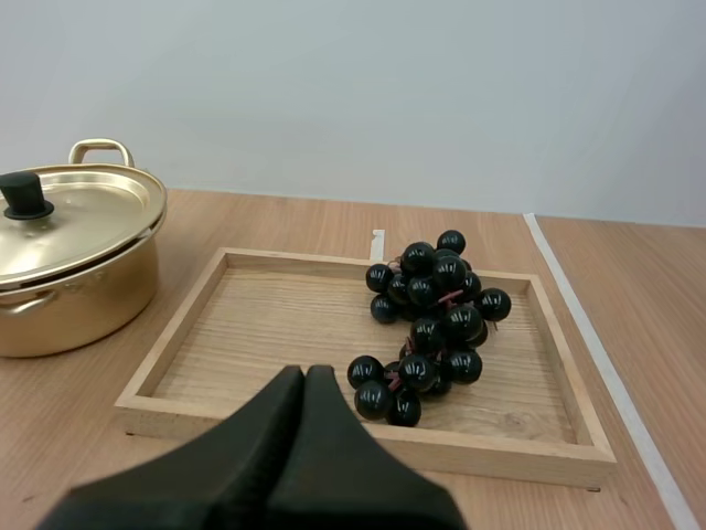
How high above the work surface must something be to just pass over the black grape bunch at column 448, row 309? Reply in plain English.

The top of the black grape bunch at column 448, row 309 is 71 millimeters above the work surface.

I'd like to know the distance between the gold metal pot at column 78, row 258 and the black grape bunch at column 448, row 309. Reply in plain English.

A string stretched from the gold metal pot at column 78, row 258 to the black grape bunch at column 448, row 309 would measure 218 millimeters.

